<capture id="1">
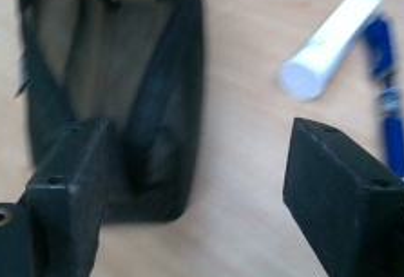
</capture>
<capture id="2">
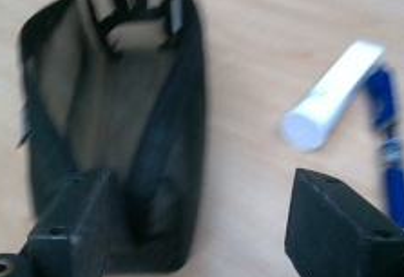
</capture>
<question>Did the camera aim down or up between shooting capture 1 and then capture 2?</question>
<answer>up</answer>
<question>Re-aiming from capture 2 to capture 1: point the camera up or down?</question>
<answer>down</answer>
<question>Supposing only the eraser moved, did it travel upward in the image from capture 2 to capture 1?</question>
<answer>yes</answer>
